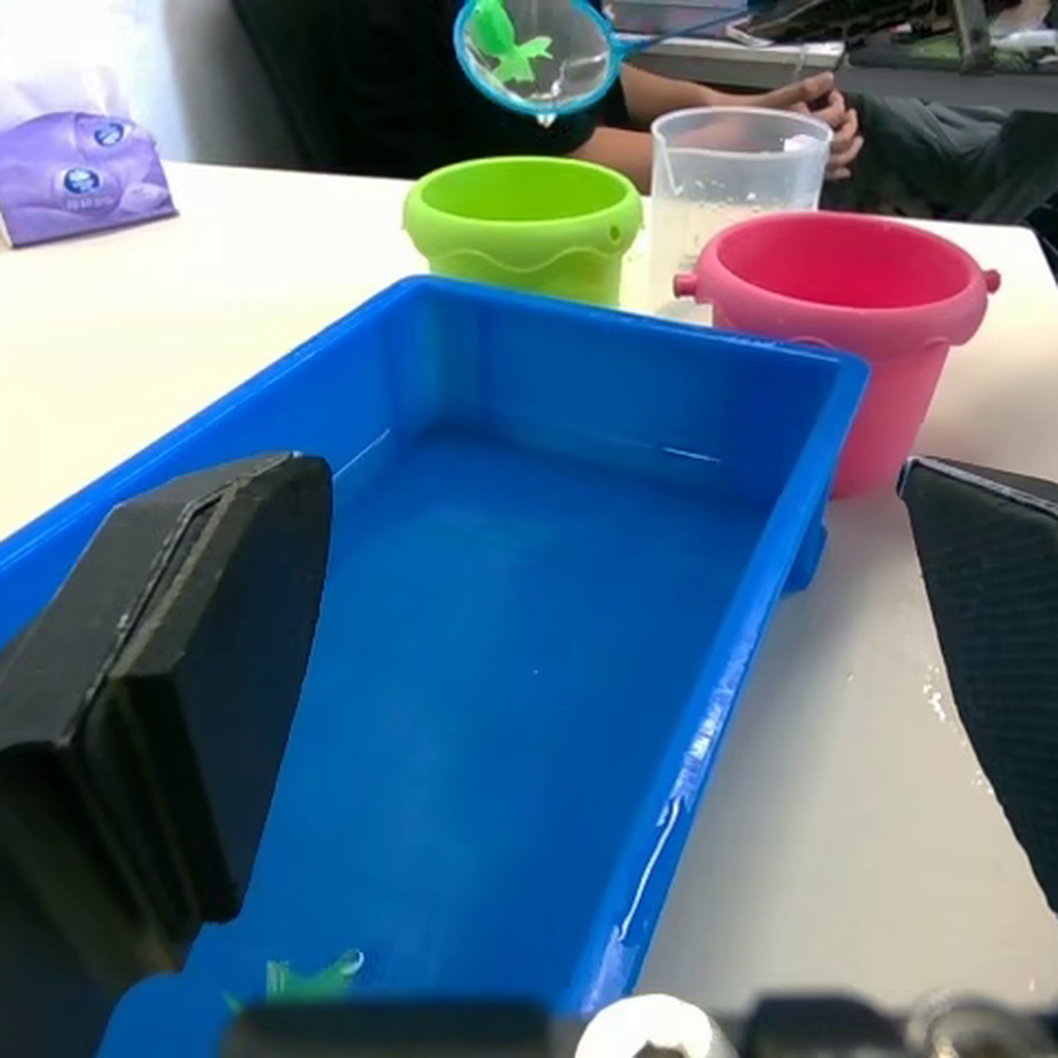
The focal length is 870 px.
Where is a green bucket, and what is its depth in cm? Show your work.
Pixel: (543, 225)
Opposite edges: (406, 198), (634, 241)
Size in the image = sqrt((634 - 406)^2 + (241 - 198)^2) = 232 px
True size: about 10.6 cm
Depth = focal length * true size / size in the image = 870 * 10.6 / 232 = 39.8 cm
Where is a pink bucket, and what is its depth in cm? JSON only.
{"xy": [843, 285], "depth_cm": 38.7}
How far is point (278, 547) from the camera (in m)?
0.077
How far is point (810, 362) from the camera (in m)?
0.298
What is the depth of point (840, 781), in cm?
24.4
